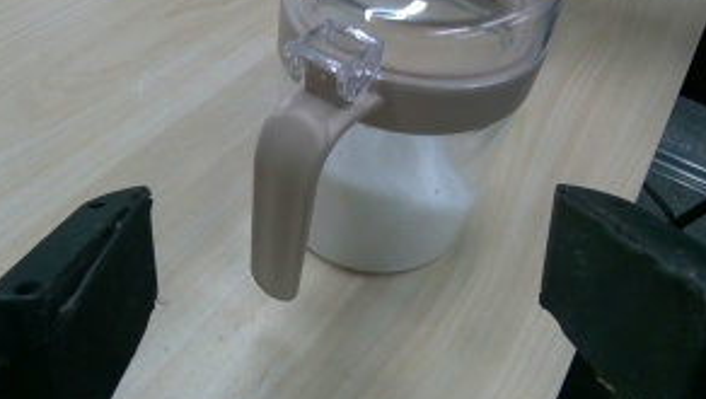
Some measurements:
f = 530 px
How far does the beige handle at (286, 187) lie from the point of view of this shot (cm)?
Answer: 13.0cm
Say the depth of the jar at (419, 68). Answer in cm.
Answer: 13.3cm
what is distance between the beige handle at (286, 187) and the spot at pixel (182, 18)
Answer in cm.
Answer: 20.6cm
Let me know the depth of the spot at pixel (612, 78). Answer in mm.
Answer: 309mm
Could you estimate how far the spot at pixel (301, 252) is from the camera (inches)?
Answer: 6.0in
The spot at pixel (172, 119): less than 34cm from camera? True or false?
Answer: True
